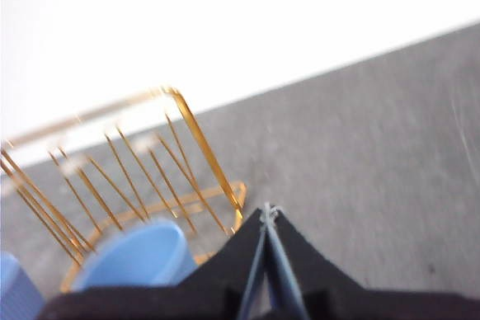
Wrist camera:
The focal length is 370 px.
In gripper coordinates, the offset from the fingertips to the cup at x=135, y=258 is 11.1 centimeters to the left, 12.6 centimeters down and 14.8 centimeters forward.
